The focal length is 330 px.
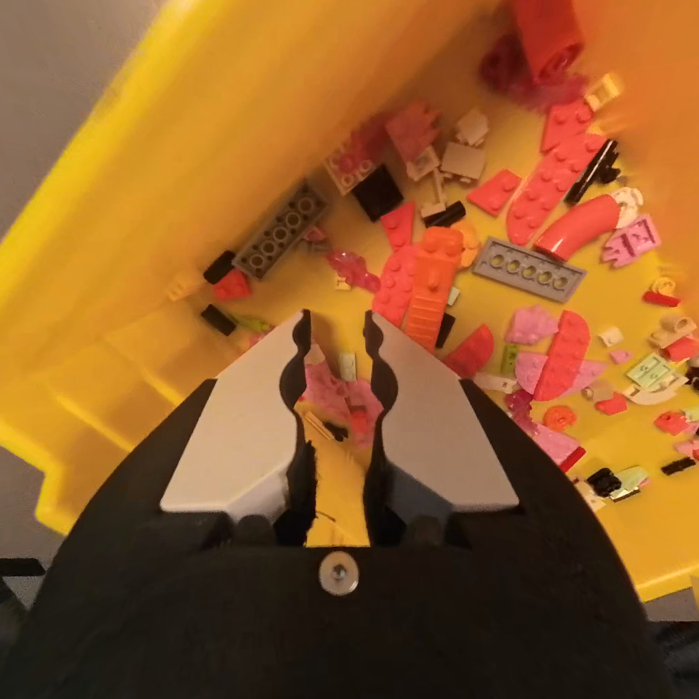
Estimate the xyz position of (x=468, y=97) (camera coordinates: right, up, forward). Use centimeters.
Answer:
(4.5, 9.5, 12.5)

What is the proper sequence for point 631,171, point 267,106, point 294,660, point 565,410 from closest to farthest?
point 294,660 < point 267,106 < point 631,171 < point 565,410

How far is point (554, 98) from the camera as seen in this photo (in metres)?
0.124

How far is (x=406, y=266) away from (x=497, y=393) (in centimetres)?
8.9

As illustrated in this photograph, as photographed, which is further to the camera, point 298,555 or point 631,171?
point 631,171

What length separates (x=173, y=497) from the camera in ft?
0.208

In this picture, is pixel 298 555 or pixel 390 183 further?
pixel 390 183

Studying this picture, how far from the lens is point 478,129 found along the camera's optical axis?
0.408ft

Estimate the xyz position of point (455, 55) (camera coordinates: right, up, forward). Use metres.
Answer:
(0.038, 0.106, 0.120)

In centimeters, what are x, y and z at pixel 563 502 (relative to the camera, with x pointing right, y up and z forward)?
(4.2, -3.0, 6.5)

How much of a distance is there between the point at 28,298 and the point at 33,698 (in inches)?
2.39

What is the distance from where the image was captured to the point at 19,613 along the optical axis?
1.154 meters

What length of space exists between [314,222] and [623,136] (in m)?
0.122

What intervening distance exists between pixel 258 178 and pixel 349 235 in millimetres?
55

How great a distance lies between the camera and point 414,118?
0.125m

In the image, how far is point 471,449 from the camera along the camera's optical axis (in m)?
0.075

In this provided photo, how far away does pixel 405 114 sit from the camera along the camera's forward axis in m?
0.124

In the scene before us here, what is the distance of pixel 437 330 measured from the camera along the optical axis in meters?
0.152

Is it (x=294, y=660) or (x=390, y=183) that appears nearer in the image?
(x=294, y=660)

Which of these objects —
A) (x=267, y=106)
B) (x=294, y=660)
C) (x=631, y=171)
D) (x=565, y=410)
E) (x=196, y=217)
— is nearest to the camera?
(x=294, y=660)

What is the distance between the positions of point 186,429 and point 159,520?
22 millimetres

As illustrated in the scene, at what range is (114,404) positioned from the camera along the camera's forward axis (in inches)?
4.14

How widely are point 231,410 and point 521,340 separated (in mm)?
142
